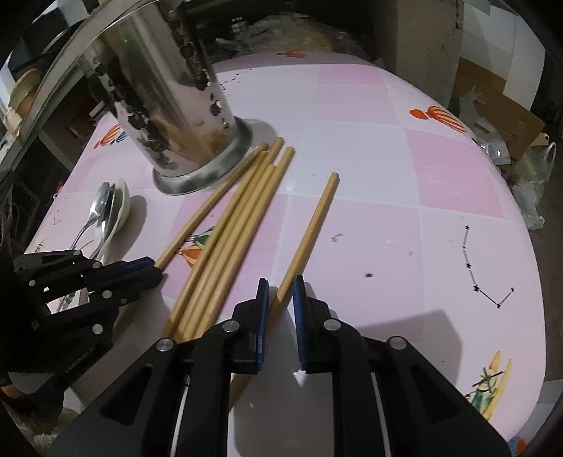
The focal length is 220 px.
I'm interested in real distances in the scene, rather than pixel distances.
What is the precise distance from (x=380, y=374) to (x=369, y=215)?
4.23 inches

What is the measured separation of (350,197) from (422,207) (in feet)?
0.19

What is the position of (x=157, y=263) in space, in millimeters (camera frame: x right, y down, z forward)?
(-97, 25, 153)

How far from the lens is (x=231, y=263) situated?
0.14 m

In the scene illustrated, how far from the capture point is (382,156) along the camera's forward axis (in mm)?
164

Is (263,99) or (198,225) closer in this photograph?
(198,225)

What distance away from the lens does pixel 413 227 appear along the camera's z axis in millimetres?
131

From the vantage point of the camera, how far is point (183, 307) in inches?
5.21

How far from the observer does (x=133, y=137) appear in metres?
0.14

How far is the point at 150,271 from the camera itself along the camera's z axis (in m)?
0.14

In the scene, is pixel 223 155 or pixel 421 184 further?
pixel 223 155

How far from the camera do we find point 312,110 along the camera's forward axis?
0.21 metres

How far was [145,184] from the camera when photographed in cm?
21.1

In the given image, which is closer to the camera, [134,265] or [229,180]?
[134,265]

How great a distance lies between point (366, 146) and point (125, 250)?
247 mm

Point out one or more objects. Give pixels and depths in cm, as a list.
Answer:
- separate chopstick (313, 225): 14.3 cm

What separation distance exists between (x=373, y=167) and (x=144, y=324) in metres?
0.22

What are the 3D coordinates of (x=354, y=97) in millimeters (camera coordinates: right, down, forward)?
(92, -163, 213)
